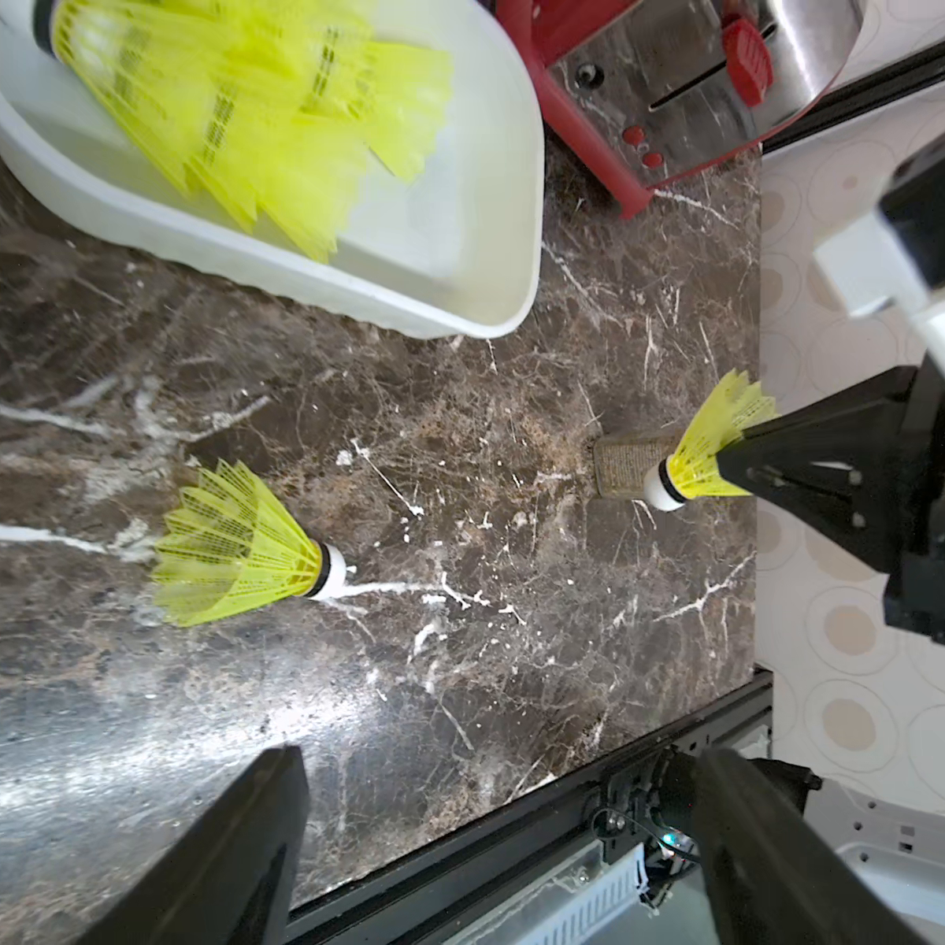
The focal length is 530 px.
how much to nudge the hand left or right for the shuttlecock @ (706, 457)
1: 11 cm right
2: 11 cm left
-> 1: 11 cm right
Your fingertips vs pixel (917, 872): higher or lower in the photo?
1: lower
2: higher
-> 2: higher
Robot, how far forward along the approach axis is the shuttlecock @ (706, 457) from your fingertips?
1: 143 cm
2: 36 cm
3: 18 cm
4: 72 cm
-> 3: 18 cm
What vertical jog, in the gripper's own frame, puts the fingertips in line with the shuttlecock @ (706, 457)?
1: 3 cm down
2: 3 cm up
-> 1: 3 cm down
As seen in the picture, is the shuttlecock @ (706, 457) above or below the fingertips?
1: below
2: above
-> 2: above
